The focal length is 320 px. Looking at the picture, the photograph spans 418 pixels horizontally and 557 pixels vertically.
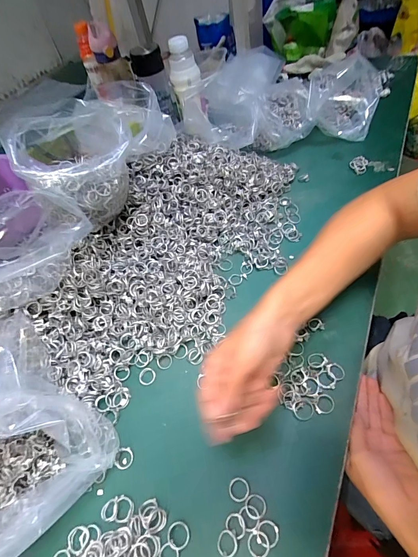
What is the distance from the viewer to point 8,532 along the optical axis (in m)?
0.300

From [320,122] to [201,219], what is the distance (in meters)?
0.358

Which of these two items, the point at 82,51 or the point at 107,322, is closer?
the point at 107,322

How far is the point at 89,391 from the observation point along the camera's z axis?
41.9cm

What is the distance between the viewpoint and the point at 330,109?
67.8cm

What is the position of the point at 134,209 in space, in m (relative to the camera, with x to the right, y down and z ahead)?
(-0.127, -0.117, 0.535)

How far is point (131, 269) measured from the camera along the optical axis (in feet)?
1.622

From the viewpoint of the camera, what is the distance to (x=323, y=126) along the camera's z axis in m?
0.673

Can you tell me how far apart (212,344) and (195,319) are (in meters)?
0.045

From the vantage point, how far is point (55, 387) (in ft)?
1.412

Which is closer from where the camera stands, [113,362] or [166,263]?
[113,362]

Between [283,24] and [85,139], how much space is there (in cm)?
151.8

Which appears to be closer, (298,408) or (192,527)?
(192,527)

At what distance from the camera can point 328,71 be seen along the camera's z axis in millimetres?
635

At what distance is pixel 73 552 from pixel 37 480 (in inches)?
3.21

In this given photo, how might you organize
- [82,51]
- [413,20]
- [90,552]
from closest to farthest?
[90,552]
[82,51]
[413,20]

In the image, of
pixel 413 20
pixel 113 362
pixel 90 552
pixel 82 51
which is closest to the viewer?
pixel 90 552

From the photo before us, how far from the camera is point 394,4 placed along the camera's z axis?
1.368 meters

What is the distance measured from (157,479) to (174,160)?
0.491 metres

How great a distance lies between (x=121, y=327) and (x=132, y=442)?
15.6 centimetres

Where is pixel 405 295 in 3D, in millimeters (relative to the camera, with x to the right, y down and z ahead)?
(645, 56, 1044)

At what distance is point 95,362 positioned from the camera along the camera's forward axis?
43.7 cm

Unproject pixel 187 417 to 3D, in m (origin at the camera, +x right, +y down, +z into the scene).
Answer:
(-0.027, 0.171, 0.395)
